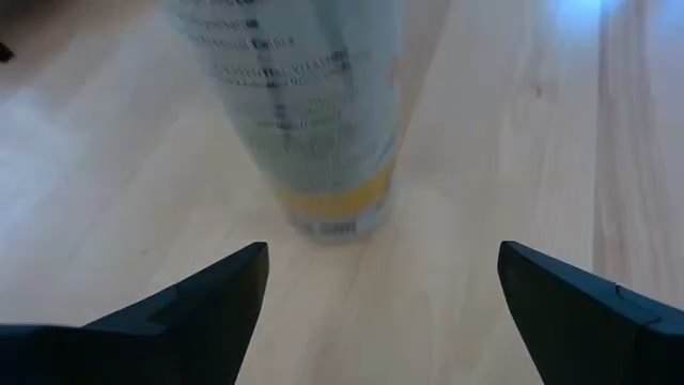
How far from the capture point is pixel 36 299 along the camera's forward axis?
0.548 ft

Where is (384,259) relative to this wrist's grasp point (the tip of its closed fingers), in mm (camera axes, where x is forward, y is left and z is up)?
(48, -8, -10)

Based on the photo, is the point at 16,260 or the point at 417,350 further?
the point at 16,260

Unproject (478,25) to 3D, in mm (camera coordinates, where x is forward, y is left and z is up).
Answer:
(228, -88, 113)

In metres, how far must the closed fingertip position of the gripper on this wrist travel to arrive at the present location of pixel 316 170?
0.034

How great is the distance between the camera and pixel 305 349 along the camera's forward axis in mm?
143

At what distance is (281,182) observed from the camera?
0.410 feet

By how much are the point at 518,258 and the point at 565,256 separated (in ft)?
0.250

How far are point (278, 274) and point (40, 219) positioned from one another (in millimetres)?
144

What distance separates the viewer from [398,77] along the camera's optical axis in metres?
0.213

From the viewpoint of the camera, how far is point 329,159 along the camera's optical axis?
11.2 cm

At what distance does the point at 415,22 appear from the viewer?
9.31 inches

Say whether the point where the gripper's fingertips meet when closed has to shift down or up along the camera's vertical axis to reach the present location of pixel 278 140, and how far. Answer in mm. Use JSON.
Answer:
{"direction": "up", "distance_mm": 36}

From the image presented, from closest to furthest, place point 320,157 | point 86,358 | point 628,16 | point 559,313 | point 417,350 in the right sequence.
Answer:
point 86,358 → point 559,313 → point 320,157 → point 417,350 → point 628,16

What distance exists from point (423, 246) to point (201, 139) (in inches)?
5.60

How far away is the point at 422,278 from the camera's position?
15.1 centimetres

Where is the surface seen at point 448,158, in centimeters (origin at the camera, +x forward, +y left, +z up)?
(18.0, -5.4, 1.9)

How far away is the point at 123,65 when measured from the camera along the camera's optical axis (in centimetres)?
25.0

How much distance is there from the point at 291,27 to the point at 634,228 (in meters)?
0.168

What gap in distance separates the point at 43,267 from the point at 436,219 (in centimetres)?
20.0

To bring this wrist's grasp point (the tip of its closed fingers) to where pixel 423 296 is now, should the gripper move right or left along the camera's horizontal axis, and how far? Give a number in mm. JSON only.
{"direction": "right", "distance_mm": 23}

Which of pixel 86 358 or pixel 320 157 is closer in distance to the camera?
pixel 86 358

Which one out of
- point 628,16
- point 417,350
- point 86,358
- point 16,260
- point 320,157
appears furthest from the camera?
point 628,16

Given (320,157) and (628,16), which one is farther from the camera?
(628,16)

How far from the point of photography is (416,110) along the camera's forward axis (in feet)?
0.649

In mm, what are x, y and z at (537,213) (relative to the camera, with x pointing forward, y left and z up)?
(160, -89, -8)

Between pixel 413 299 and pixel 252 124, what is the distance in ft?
0.321
